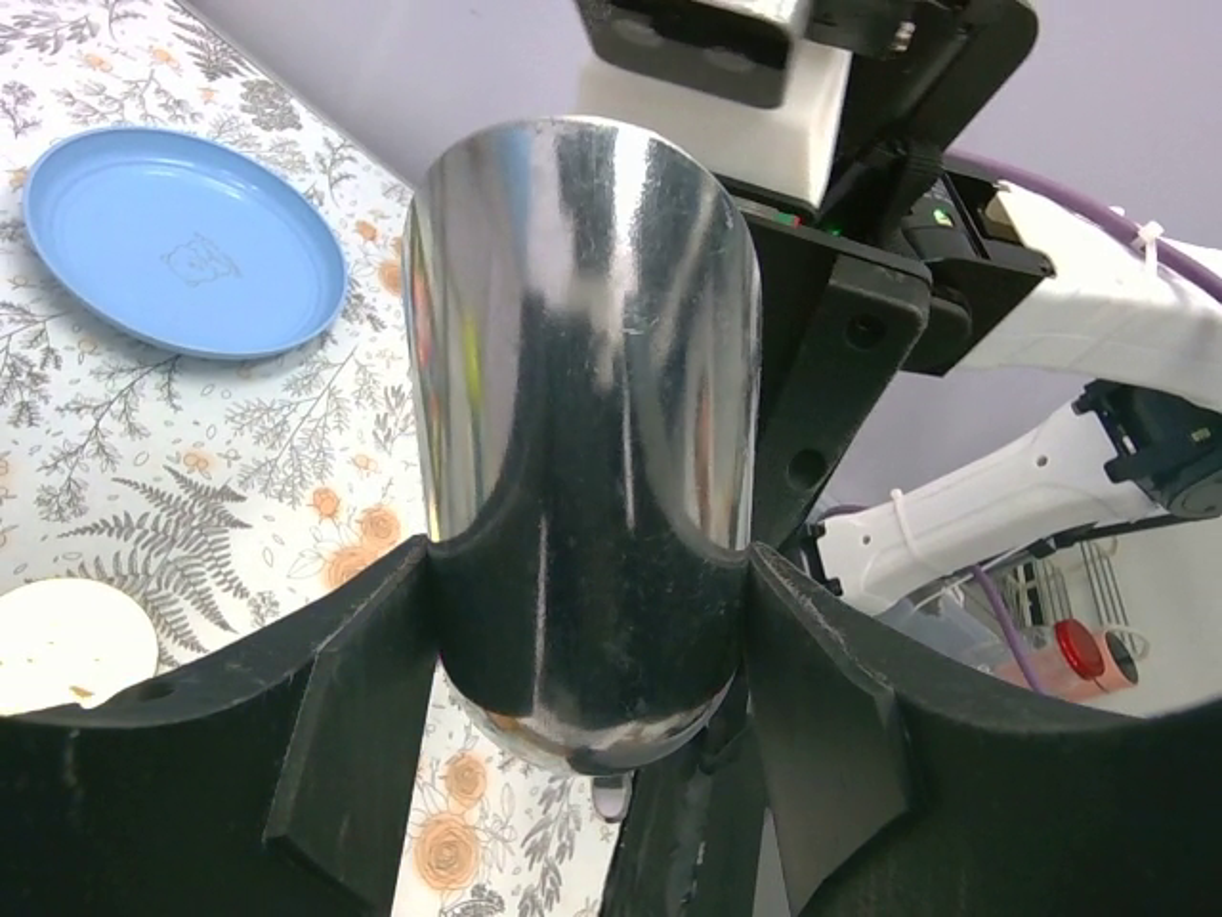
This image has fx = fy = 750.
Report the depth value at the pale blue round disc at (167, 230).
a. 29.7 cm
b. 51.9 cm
b. 51.9 cm
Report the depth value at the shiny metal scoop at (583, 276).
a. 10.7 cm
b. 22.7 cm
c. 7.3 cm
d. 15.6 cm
a. 10.7 cm
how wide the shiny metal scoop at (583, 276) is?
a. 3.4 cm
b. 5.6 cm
b. 5.6 cm
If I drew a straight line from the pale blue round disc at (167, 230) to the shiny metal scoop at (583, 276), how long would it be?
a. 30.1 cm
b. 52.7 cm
b. 52.7 cm
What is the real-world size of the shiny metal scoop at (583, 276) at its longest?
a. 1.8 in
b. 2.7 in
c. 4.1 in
c. 4.1 in
